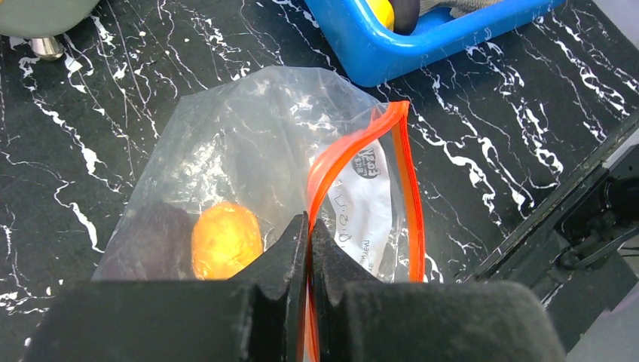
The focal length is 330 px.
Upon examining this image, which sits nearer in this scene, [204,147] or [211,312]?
[211,312]

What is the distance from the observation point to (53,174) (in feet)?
1.034

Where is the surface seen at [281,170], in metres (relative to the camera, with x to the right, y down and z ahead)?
(-0.036, -0.015, 0.369)

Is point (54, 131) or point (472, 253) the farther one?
point (472, 253)

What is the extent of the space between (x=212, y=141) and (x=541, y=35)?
0.490m

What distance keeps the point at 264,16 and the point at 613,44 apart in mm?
523

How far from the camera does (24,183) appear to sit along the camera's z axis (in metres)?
0.309

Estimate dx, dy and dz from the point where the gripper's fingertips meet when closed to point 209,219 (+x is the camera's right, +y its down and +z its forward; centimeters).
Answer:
(-10.5, 1.8, 18.3)

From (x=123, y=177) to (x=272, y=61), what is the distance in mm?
207

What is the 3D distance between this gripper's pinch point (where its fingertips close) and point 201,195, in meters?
0.237

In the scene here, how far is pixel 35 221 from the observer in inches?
11.92

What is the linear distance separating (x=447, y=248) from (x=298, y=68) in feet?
0.887

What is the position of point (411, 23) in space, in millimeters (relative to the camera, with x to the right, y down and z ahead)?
(116, -190, 384)

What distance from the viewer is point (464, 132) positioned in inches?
16.06

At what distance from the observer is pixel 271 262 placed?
92mm

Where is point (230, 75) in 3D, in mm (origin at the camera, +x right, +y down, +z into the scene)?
(-95, -124, 372)

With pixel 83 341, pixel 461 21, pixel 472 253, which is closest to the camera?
pixel 83 341

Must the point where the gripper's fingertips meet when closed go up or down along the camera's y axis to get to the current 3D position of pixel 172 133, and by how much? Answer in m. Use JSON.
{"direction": "up", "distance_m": 0.072}

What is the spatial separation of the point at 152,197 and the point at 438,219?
1.023 feet

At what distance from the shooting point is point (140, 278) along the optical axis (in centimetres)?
31.1

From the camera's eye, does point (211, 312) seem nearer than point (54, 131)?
Yes

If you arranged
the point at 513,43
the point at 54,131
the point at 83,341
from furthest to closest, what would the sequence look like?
the point at 513,43, the point at 54,131, the point at 83,341

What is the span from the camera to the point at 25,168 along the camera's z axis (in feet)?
1.024

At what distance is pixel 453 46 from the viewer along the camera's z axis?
0.365 metres

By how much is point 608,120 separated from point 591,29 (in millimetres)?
151

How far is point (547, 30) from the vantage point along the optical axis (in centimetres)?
47.4

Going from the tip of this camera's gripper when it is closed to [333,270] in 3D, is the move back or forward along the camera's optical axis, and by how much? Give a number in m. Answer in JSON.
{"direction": "back", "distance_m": 0.064}
